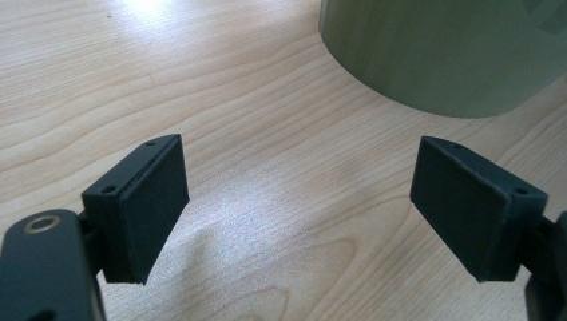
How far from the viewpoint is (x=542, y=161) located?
0.166 meters

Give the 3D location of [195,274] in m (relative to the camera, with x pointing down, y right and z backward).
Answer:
(0.045, -0.034, -0.114)

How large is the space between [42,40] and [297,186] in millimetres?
181

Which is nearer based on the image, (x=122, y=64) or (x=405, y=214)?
(x=405, y=214)

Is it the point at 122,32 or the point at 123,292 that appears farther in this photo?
the point at 122,32

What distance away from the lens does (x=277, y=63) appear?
0.188 meters

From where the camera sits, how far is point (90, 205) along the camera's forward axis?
0.065 meters

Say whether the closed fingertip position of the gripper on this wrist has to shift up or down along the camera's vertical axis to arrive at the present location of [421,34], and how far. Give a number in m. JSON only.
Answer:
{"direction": "up", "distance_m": 0.057}

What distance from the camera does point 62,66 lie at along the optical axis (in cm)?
16.7

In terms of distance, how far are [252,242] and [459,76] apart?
13.5cm

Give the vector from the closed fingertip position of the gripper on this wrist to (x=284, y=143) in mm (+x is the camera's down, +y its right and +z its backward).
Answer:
(-4, -4, -46)

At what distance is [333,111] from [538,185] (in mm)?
118

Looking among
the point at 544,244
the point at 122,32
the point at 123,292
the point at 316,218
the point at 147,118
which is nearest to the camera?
the point at 544,244

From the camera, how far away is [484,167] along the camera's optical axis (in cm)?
7.9

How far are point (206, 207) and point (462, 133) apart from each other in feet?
0.498

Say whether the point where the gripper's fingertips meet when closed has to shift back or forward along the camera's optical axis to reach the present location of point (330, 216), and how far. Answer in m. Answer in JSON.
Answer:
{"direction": "forward", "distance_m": 0.026}

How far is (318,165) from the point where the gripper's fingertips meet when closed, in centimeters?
4.4

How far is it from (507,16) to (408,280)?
4.68 inches

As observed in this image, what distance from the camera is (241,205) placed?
0.132m

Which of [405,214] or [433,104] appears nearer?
[405,214]

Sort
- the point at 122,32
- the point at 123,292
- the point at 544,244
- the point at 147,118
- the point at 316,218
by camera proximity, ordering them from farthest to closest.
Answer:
1. the point at 122,32
2. the point at 147,118
3. the point at 316,218
4. the point at 123,292
5. the point at 544,244

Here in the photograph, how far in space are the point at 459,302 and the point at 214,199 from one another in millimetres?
112

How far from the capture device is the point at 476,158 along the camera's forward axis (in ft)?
0.279

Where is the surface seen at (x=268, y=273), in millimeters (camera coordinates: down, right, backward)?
(46, -6, -117)

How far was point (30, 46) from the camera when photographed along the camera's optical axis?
0.173 meters

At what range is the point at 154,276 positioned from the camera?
0.112 m

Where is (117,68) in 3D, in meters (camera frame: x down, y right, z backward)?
(-0.054, -0.098, -0.170)
